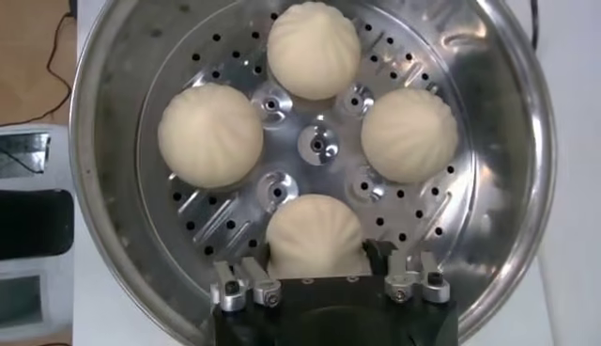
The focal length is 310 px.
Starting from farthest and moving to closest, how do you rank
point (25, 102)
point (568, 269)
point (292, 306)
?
point (25, 102), point (568, 269), point (292, 306)

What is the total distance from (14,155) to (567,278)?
1275 mm

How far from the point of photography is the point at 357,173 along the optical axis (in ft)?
0.843

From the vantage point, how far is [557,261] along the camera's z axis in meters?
0.428

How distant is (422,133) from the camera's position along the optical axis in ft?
0.695

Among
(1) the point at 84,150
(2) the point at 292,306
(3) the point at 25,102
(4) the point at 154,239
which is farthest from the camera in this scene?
(3) the point at 25,102

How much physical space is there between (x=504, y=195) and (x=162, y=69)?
0.276 metres

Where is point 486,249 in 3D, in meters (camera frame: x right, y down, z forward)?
(0.129, 0.050, 0.216)

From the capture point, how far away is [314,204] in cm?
23.0

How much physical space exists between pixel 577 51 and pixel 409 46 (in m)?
0.250

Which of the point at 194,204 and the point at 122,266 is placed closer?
the point at 122,266

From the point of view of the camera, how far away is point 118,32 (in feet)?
0.620

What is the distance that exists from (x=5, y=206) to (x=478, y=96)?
0.934m

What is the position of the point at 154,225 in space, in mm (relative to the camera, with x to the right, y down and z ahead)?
(-108, 34, 224)

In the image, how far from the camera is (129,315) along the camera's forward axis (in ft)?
1.167

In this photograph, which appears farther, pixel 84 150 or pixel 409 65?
pixel 409 65

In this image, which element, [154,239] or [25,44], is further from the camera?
[25,44]

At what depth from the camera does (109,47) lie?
0.610 ft

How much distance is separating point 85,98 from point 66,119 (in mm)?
1161

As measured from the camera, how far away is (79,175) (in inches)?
6.54

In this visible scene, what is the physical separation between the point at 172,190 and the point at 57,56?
4.133ft

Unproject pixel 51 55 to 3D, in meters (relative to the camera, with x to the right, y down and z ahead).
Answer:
(-0.911, -0.447, 1.108)

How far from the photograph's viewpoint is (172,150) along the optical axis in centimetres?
20.9
